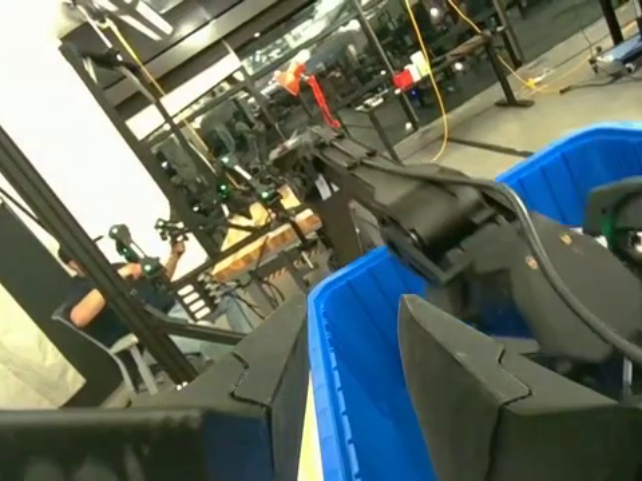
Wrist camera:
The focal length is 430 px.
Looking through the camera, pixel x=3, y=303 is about 319 centimeters away.
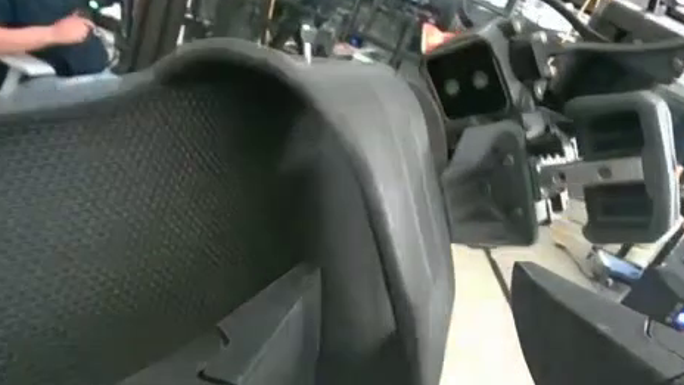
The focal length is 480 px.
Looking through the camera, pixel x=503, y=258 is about 375 centimeters away.
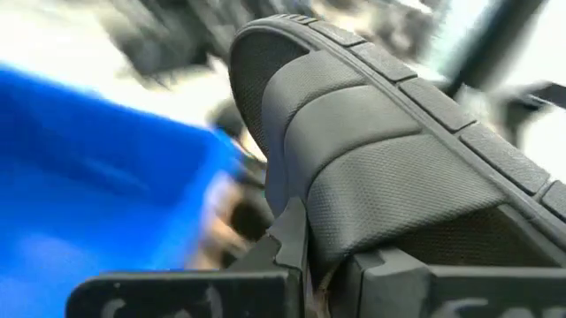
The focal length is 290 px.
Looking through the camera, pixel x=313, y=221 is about 9 centimeters away.
